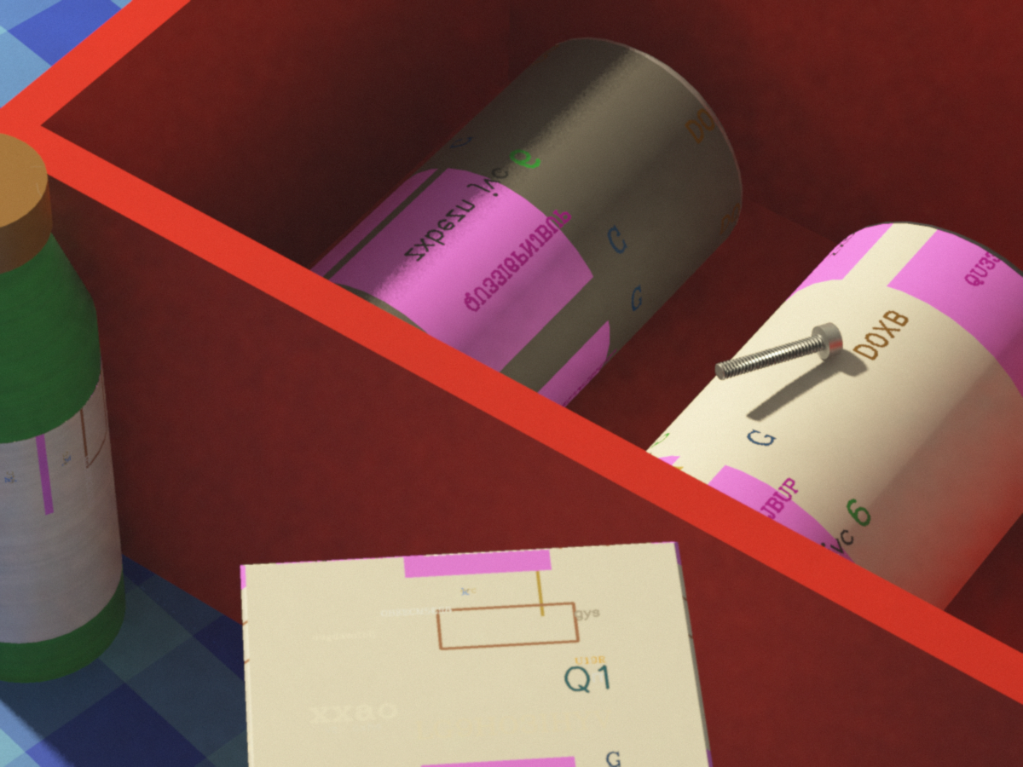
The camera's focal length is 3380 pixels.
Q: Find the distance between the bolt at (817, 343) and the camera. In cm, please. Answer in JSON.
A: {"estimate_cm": 74.8}
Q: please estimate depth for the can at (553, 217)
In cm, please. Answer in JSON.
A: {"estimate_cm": 79.7}
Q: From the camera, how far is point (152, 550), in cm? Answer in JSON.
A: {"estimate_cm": 80.0}
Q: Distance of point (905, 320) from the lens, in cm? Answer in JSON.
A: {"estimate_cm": 76.0}
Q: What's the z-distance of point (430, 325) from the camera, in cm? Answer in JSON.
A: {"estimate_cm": 77.1}
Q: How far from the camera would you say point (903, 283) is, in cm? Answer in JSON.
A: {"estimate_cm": 76.9}
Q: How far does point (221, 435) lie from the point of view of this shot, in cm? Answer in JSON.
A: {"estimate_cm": 74.8}
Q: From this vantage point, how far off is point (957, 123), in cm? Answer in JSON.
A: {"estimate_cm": 82.7}
